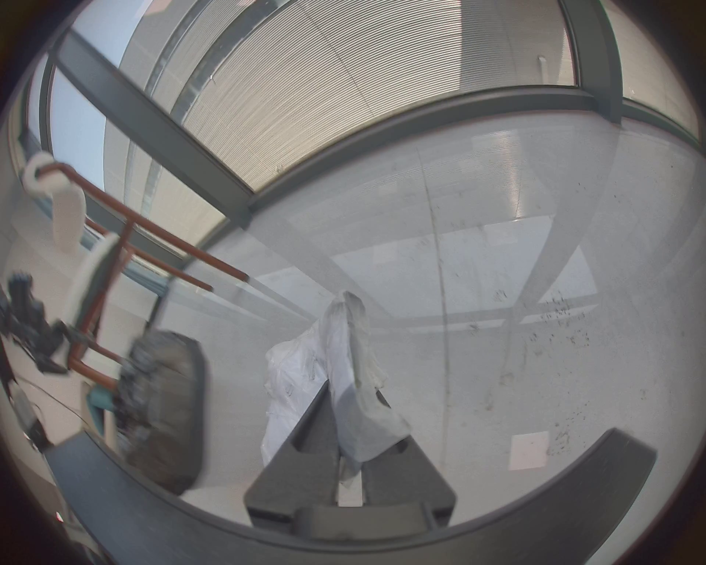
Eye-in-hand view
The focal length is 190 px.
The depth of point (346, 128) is 553 millimetres.
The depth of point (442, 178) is 341 millimetres.
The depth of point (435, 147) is 395 millimetres.
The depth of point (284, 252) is 526 millimetres.
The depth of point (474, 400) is 176 millimetres.
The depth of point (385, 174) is 442 millimetres.
